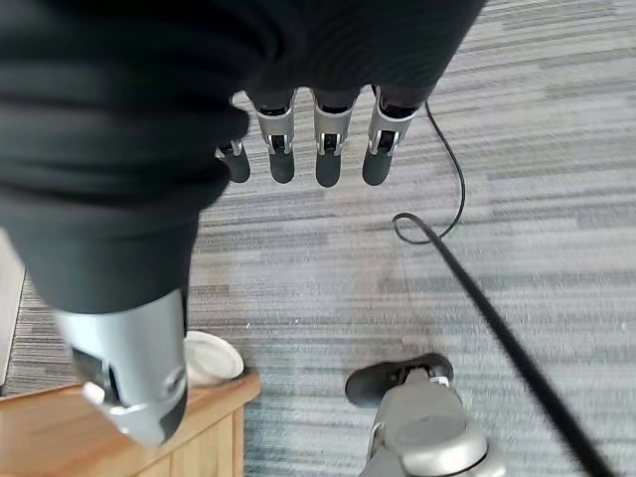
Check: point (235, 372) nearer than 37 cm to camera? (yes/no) No.
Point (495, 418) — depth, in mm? 509
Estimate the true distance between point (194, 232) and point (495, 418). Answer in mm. 621
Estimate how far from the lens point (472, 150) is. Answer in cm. 59
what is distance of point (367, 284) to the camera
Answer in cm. 59
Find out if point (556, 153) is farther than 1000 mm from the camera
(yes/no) No.
